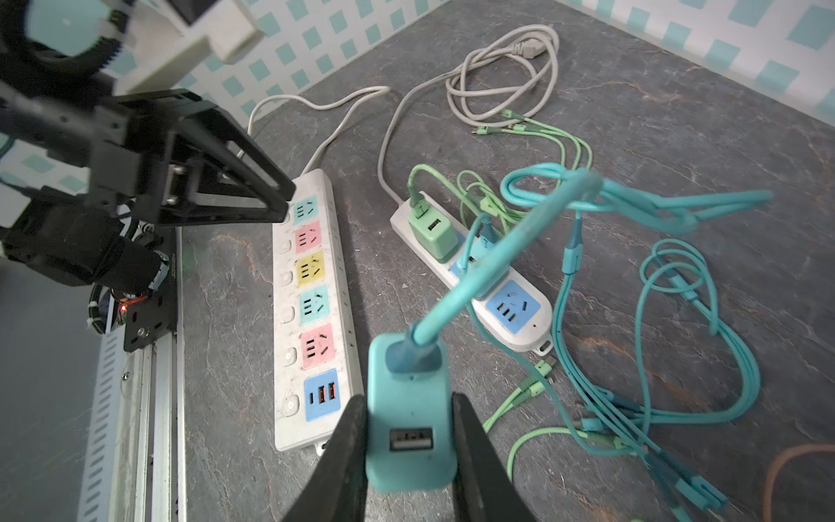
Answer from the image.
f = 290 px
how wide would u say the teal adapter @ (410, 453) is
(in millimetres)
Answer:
about 24 mm
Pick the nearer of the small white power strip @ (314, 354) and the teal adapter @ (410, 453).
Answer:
the teal adapter
